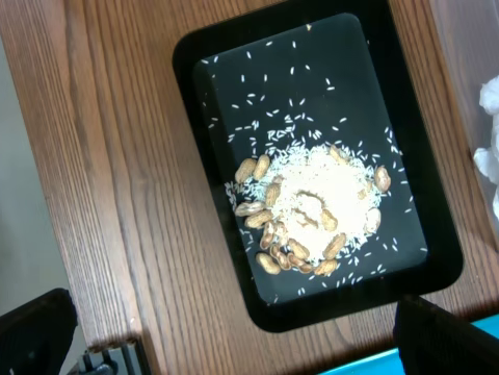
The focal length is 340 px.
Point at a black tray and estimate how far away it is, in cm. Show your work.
Location: (284, 308)
Edges: (211, 191), (423, 127)
Span in pixels = sqrt((423 - 211)^2 + (191 - 127)^2) = 221 px
Actual span: about 19.4 cm
Distance from the camera = focal length * actual span / span in pixels = 340 * 19.4 / 221 = 29.8 cm
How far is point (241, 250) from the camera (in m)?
0.327
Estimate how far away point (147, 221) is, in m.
0.337
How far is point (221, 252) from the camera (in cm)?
33.3
